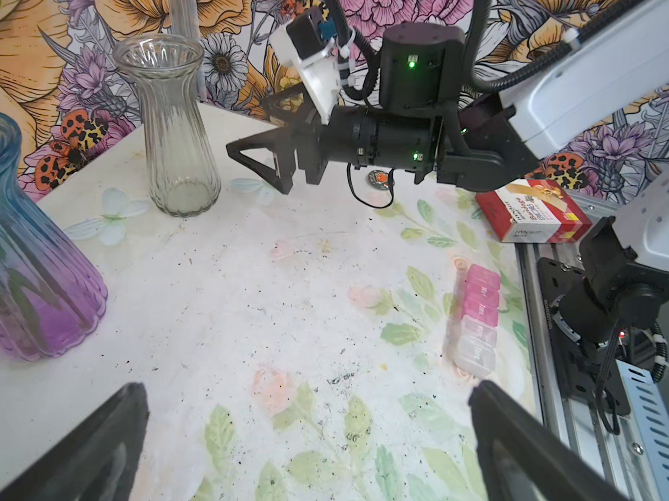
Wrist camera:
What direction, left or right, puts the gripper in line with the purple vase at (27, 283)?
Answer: left
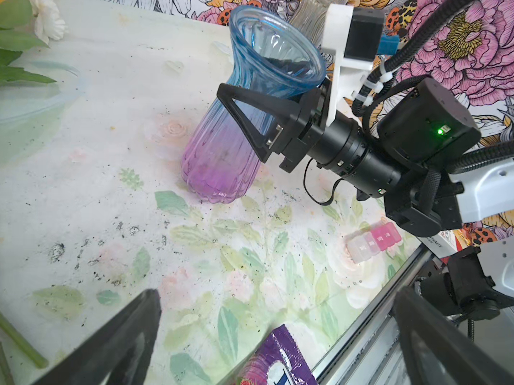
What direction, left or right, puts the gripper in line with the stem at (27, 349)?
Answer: left
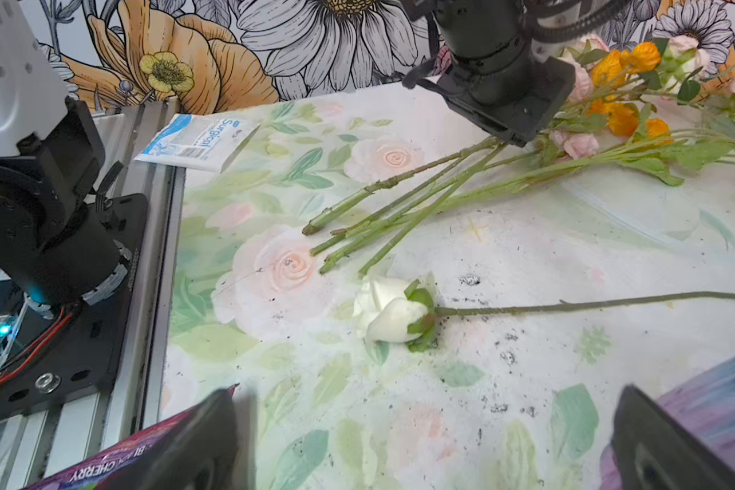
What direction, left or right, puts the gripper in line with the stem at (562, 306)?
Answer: right
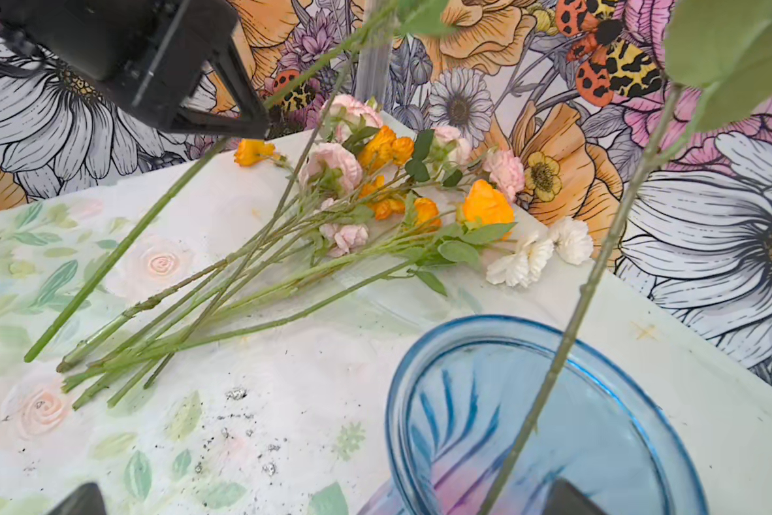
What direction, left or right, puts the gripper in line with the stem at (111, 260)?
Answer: left
